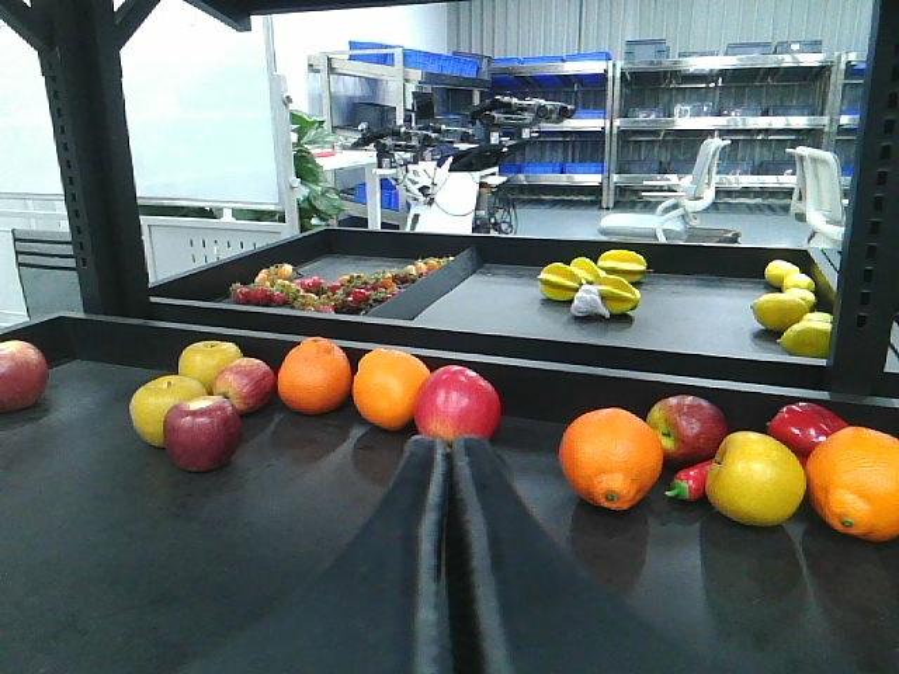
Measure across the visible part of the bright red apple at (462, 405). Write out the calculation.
Actual size ≈ 9.4 cm
Opposite edges: (418, 393), (501, 417)
Apparent size = sqrt((501 - 418)^2 + (417 - 393)^2) = 86 px
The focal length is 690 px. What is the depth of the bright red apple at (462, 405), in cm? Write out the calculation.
Depth = focal length * actual size / apparent size = 690 * 9.4 / 86 = 75.4 cm
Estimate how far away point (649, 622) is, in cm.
51.8
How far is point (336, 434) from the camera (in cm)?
82.7
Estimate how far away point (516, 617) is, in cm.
6.7
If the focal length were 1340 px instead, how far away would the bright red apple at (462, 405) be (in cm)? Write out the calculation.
Depth = focal length * actual size / apparent size = 1340 * 9.4 / 86 = 146.5 cm
